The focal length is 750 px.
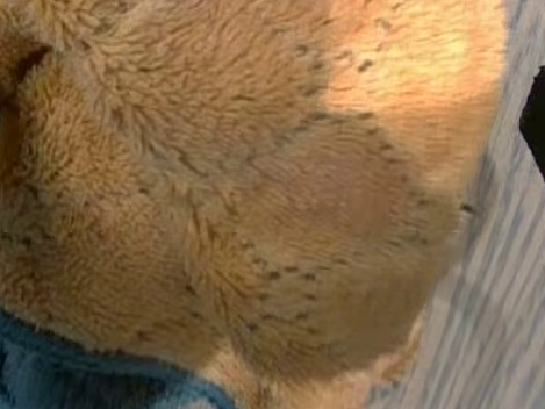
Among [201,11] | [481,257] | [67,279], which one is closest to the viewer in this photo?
[201,11]

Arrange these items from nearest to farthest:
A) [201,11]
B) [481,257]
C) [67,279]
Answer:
[201,11], [67,279], [481,257]

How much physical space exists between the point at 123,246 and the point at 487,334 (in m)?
0.122

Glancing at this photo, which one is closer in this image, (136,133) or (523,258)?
(136,133)

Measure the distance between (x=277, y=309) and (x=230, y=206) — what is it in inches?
0.70

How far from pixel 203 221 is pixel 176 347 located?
28 mm

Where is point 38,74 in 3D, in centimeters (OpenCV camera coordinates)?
(-3.5, -1.9, 10.6)

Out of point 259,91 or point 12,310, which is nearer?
point 259,91

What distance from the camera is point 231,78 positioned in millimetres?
99

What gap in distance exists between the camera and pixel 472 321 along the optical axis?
0.201m

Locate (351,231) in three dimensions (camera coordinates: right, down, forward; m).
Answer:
(0.011, 0.004, 0.113)

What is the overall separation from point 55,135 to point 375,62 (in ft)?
0.161

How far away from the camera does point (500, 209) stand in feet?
0.612

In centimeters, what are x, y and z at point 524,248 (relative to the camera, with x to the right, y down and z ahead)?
(6.2, 1.0, 19.4)

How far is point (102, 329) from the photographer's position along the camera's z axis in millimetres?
123

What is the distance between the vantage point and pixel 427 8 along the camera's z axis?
0.353 feet

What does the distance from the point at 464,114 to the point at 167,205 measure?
47 millimetres

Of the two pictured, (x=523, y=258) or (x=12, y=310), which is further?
(x=523, y=258)

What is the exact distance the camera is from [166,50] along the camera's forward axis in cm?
9.5

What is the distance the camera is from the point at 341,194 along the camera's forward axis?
111 millimetres

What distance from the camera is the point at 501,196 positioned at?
185 millimetres

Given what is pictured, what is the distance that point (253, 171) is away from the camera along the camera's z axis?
0.349 ft

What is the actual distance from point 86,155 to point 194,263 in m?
0.023
